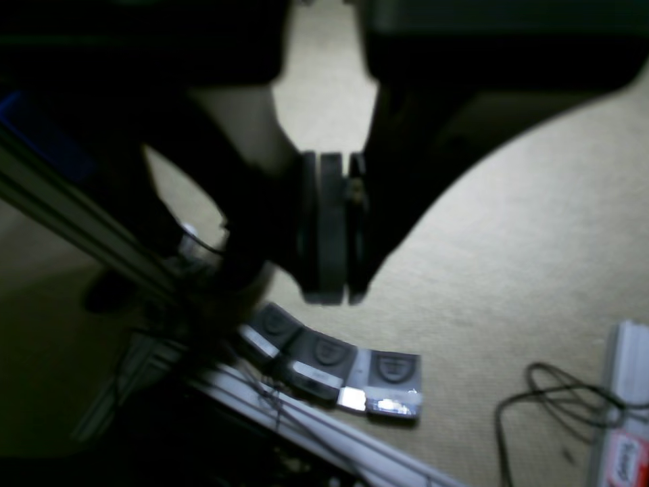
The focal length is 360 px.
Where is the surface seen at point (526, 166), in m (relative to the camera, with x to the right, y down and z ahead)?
(0.425, -0.161, 0.776)

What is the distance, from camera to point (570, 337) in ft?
1.96

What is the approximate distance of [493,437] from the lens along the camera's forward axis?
1.766ft

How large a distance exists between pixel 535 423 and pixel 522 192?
1.412ft

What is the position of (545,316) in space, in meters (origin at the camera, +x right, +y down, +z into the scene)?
(0.370, 0.122, 0.618)

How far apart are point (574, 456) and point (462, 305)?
25.0cm

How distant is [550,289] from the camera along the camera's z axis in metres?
0.64

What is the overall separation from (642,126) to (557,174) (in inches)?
8.86

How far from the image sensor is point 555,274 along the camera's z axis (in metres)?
0.65

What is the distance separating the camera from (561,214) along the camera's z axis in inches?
27.88

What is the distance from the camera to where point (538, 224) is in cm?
70.5

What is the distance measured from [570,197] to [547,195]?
40mm

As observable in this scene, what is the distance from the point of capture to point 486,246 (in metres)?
0.70

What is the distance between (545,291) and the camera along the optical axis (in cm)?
63.9

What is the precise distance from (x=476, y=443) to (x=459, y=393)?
0.220 ft

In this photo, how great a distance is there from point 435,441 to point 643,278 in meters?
0.45

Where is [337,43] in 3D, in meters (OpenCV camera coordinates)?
(0.036, -0.554, 1.019)

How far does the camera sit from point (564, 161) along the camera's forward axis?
0.77m
